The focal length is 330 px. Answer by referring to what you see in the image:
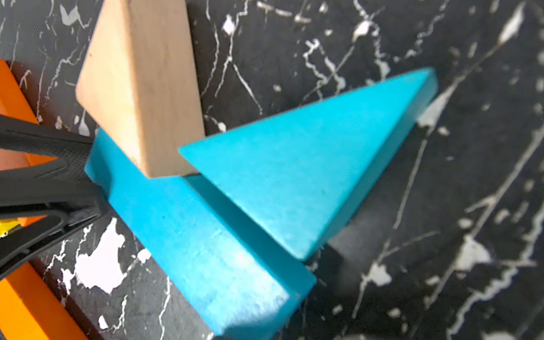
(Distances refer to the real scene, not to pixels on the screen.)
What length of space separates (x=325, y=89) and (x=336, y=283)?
0.051 m

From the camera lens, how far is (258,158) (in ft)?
0.229

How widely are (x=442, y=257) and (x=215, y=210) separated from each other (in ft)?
0.189

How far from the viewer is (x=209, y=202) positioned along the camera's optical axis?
0.089 meters

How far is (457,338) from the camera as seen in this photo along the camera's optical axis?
8.1cm

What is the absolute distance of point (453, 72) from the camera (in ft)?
0.258

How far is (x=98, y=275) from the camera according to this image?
0.145 m

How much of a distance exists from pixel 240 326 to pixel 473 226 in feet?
0.198

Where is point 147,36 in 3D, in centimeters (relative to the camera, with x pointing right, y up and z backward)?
(-3.6, 3.5, -9.0)

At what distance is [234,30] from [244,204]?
0.060 meters

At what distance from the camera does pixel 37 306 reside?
153mm

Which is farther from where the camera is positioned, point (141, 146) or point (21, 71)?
point (21, 71)

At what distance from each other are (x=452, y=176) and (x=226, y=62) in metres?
0.073

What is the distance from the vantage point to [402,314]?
0.285 feet

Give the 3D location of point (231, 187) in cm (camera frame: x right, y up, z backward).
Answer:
(-0.9, -0.4, -7.3)

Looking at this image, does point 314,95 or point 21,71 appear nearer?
point 314,95

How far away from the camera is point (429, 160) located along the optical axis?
82mm

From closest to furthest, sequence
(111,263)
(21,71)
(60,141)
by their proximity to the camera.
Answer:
1. (60,141)
2. (111,263)
3. (21,71)

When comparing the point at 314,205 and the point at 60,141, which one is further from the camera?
the point at 60,141

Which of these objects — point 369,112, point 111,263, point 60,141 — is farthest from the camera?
point 111,263

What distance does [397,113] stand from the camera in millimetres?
57

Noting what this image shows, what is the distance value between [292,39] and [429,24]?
0.036 metres

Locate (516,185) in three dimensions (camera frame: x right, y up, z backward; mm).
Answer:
(53, -3, -75)
